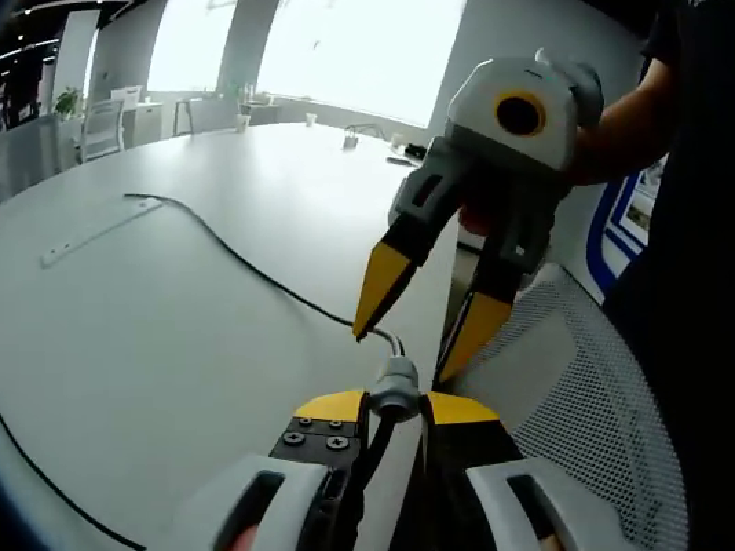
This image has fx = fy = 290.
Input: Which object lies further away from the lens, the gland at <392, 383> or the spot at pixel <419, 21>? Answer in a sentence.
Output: The spot at pixel <419, 21> is farther.
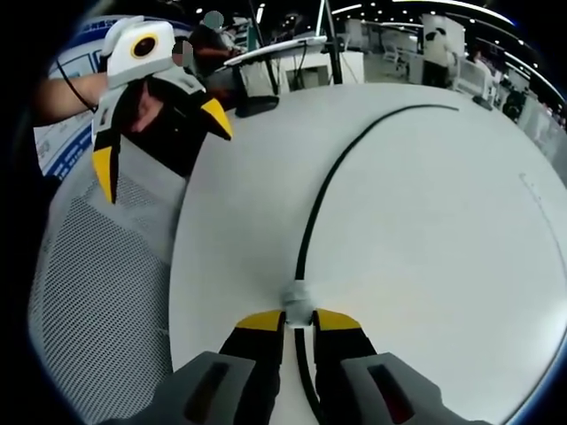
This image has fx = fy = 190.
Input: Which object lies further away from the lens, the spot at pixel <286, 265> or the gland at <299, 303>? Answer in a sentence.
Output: The spot at pixel <286, 265> is farther.
